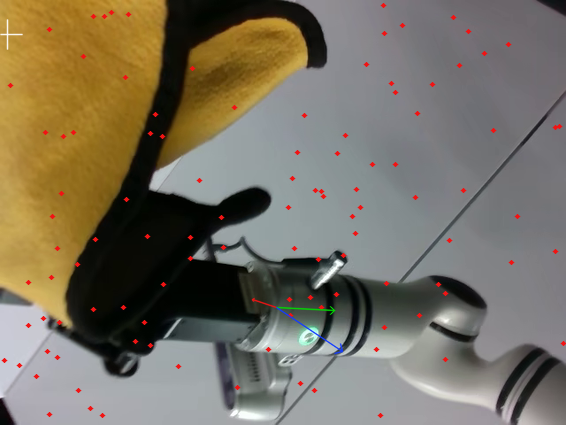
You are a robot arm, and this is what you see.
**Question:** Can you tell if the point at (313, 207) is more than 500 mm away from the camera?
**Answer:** yes

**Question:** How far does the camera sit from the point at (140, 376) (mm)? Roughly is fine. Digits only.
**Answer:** 801

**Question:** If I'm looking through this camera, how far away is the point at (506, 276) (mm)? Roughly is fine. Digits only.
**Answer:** 637

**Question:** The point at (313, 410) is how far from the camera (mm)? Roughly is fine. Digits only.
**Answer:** 701

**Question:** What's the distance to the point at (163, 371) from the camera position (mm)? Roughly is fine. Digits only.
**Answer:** 790

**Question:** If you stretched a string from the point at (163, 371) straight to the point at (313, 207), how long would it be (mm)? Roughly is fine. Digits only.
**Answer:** 325

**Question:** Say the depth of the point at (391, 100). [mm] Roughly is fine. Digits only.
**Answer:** 731

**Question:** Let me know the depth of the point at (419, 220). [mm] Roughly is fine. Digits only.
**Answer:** 688

